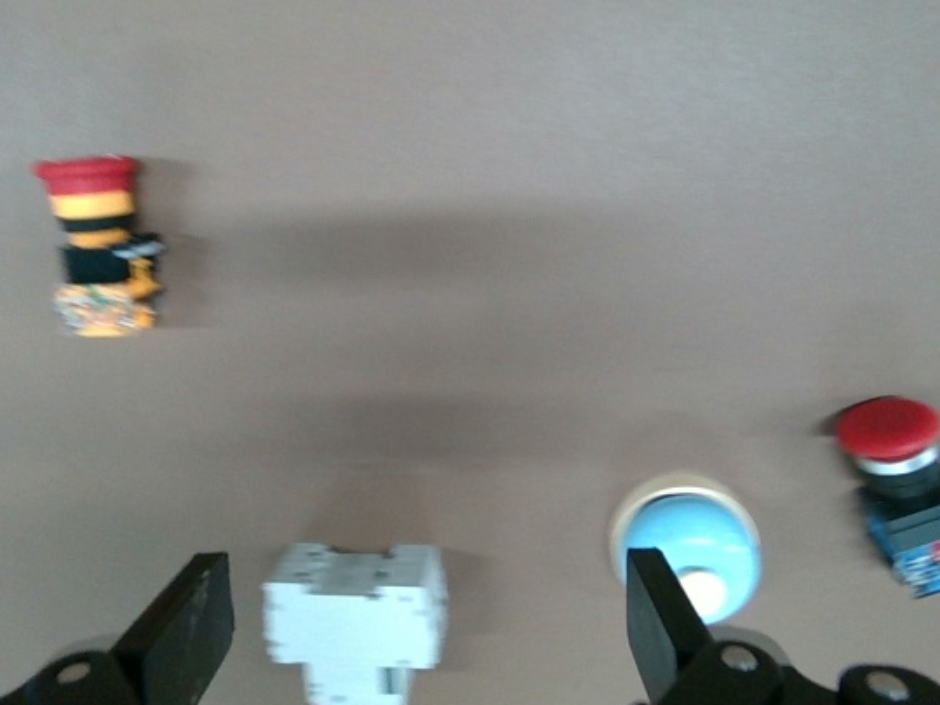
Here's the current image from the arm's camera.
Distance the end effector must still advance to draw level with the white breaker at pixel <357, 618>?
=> 132 millimeters.
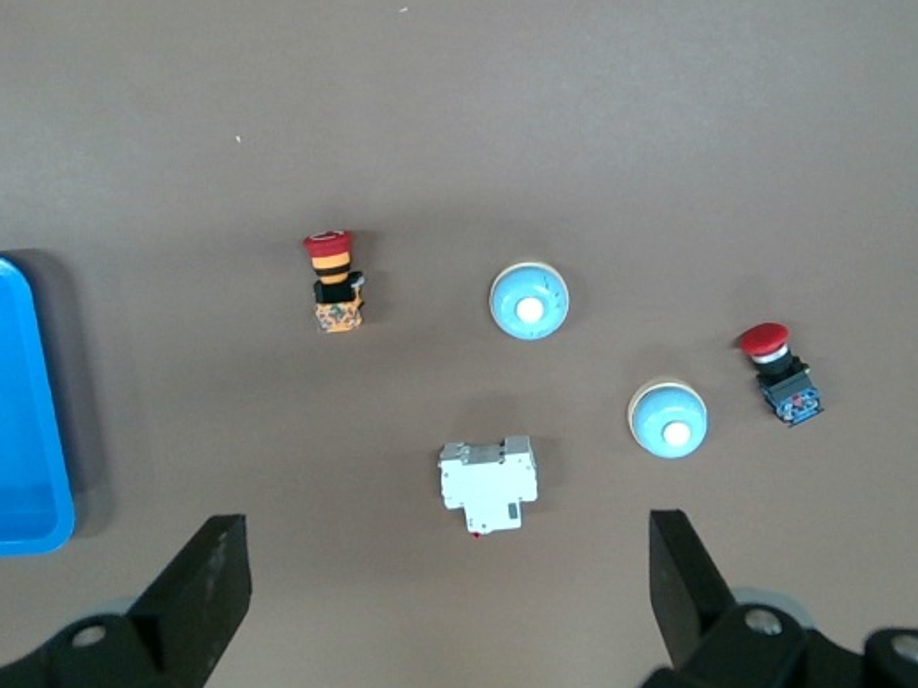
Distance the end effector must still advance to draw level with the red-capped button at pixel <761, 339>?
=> 376 millimeters.
